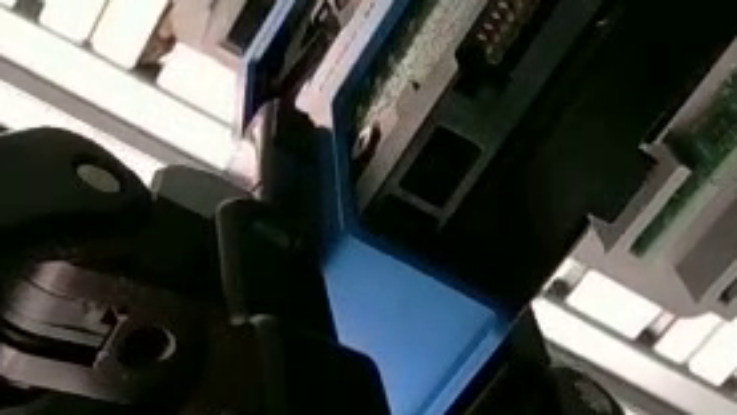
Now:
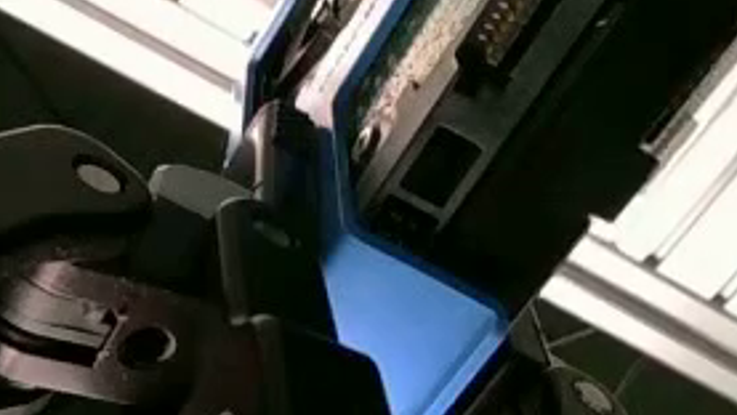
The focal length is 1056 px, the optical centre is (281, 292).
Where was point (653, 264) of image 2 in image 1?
[732, 388]
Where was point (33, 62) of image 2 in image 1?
hidden
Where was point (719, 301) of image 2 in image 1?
out of view
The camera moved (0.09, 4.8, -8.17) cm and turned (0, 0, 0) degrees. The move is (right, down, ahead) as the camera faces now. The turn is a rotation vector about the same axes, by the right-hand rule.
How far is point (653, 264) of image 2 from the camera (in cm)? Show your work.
In image 1: (732, 388)
Lens distortion: small
Without the rotation = (732, 388) rotated by (0, 0, 0) degrees = (732, 388)
Parallax in y = 388 − 264 = 124 px
Pixels from centre = 388 − 292 = 96 px
Depth = (focal length × move down − pixels from centre × move ahead) / parallax = (1056 × 4.8 − 96 × (-8.17)) / 124 = (5068.8 − (-784.32)) / 124 = 5853.12 / 124 = 47.2 cm
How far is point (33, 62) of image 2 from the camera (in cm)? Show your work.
In image 1: hidden, so can't triangulate
Estimated depth ≈ 129.1 cm
